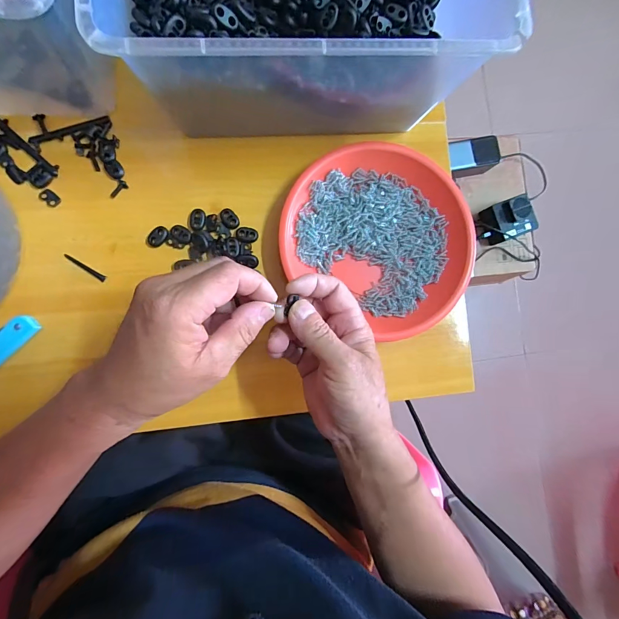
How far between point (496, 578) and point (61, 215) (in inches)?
34.27

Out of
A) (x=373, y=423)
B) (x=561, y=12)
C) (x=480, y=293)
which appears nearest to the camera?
(x=373, y=423)

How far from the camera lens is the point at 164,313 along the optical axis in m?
0.202

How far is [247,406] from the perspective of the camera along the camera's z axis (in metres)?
0.346

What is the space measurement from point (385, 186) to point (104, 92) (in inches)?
11.67

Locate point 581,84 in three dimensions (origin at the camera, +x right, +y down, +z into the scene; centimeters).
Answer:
(121.6, -100.5, 151.4)

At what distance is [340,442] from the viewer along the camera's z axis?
0.274m

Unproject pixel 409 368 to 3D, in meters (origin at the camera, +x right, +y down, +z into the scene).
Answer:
(0.116, 0.068, 0.397)

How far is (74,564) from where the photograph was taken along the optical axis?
0.319 meters

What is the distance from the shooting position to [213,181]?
0.362 metres

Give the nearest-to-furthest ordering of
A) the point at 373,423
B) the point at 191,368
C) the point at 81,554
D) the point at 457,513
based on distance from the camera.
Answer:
the point at 191,368 < the point at 373,423 < the point at 81,554 < the point at 457,513

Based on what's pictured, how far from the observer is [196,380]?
22.2 centimetres

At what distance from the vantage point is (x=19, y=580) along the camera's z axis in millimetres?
365

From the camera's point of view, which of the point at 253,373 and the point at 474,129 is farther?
the point at 474,129

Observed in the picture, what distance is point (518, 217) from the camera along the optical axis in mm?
618

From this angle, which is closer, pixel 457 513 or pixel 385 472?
pixel 385 472

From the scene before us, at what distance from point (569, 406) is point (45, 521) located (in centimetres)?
112.5

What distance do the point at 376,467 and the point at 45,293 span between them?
1.108ft

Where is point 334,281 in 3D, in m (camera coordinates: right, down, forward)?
(0.020, -0.022, 0.275)

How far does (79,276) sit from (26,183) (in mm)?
101

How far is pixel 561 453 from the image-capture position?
921mm

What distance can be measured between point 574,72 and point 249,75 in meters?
1.963

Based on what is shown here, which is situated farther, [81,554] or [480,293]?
[480,293]
